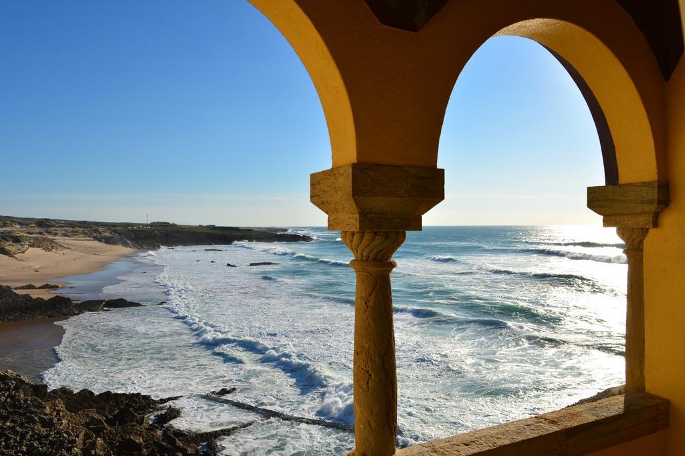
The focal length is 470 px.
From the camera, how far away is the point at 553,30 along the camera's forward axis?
10.9 ft

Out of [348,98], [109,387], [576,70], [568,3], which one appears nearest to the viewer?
[348,98]

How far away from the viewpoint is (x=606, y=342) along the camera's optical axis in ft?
44.7

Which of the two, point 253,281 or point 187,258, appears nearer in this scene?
point 253,281

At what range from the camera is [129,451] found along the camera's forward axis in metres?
5.68

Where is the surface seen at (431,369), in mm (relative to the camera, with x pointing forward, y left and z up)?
(10141, -1901, -3035)

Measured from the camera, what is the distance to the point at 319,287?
23828 mm

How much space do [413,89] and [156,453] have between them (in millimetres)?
5423

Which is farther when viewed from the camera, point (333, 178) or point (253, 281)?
point (253, 281)

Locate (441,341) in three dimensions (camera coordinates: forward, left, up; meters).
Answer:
(12.83, -2.68, -3.08)

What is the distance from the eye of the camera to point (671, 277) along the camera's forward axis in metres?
3.53

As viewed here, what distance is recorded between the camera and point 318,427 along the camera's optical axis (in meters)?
7.13

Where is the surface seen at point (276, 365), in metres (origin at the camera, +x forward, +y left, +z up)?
(10.07, 1.40, -2.93)

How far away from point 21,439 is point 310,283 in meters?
19.9

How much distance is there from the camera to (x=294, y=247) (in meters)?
55.8

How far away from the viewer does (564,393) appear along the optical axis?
30.1 ft

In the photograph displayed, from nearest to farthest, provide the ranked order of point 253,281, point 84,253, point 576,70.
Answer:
point 576,70 < point 253,281 < point 84,253

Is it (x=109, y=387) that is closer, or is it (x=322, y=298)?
(x=109, y=387)

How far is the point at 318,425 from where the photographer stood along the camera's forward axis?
23.6 ft

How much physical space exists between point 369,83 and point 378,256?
0.92 m

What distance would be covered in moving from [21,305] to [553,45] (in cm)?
1527

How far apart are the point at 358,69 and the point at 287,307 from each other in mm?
15734

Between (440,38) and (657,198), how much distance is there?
84.4 inches
